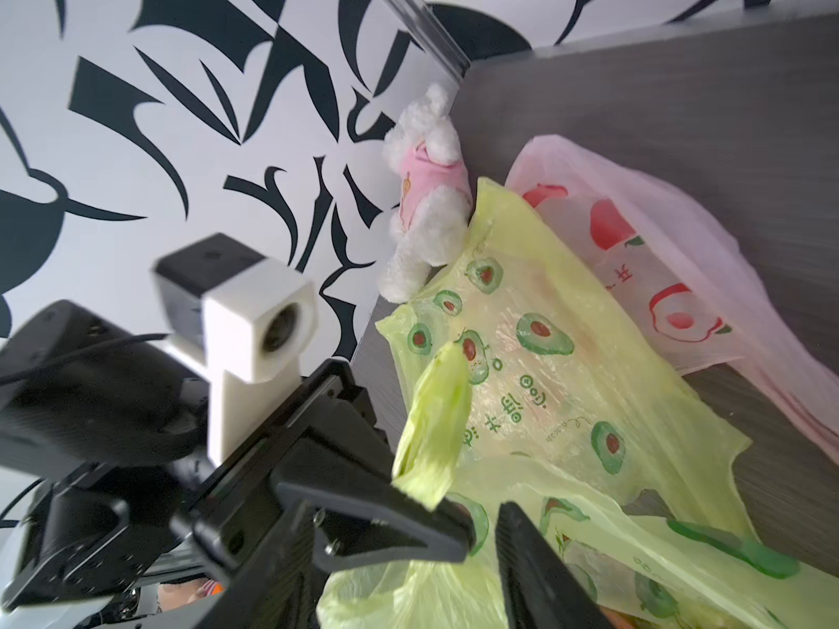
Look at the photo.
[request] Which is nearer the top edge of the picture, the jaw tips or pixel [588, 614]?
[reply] The jaw tips.
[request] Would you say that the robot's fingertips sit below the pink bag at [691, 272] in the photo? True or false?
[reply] True.
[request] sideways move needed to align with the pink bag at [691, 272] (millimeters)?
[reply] Right: 221 millimeters.
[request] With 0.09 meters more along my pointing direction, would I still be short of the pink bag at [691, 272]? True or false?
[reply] True.
